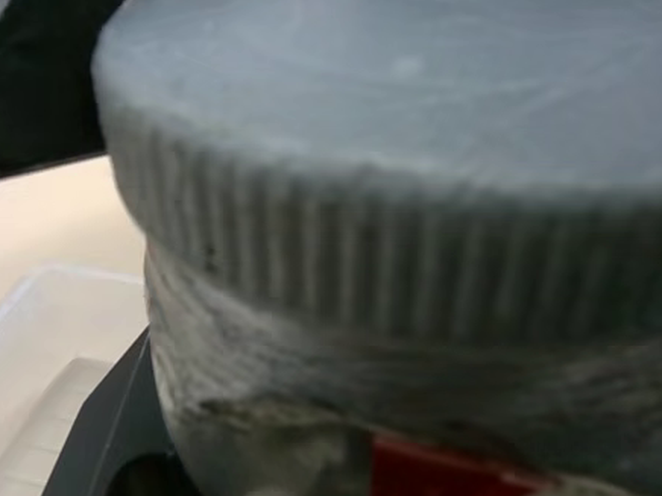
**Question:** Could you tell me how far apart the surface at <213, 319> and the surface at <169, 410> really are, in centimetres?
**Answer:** Looks like 1.2cm.

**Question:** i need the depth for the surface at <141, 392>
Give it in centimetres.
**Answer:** Roughly 6.8cm from the viewpoint.

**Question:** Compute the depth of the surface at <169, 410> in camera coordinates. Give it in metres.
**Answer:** Approximately 0.062m.

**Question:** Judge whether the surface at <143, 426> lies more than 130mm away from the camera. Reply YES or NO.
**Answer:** NO

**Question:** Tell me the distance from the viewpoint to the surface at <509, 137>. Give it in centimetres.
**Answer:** Roughly 4.5cm.

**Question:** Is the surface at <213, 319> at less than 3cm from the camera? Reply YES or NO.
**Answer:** NO

